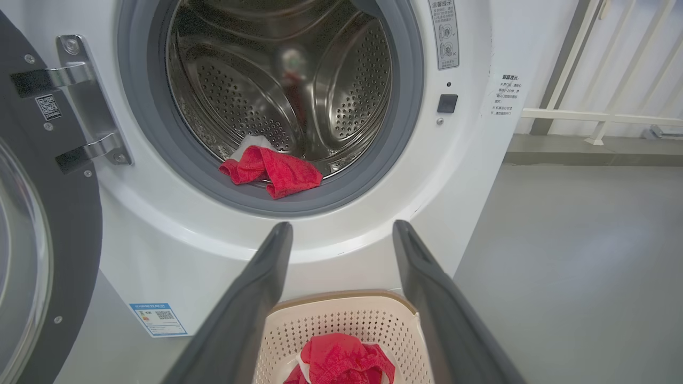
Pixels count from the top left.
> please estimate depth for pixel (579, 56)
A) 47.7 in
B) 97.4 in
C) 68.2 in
A
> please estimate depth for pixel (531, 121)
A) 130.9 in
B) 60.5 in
B
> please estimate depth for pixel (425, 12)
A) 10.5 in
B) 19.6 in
A
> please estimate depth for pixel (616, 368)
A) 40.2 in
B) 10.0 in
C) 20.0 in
C
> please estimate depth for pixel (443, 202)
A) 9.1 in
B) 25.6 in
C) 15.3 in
C
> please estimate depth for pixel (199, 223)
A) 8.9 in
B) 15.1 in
B
